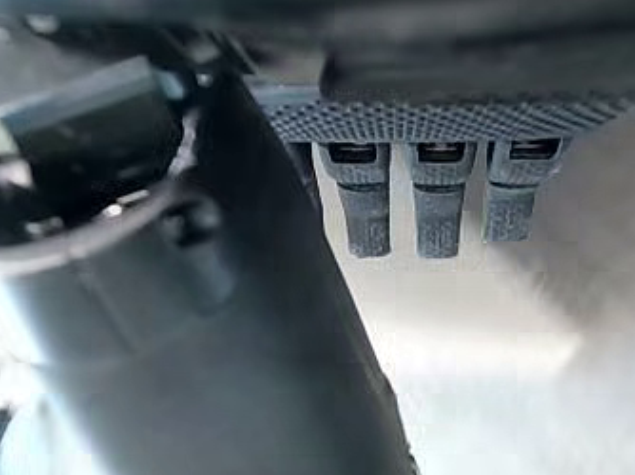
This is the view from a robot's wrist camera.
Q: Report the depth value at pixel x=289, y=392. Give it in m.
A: about 0.060 meters
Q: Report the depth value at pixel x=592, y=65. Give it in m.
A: about 0.057 meters
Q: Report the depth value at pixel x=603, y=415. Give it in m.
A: about 0.658 meters
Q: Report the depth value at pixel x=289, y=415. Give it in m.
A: about 0.060 meters
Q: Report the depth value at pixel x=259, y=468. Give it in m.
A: about 0.061 meters
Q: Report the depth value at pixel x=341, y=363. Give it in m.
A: about 0.064 meters
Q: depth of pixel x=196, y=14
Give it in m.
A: about 0.054 meters
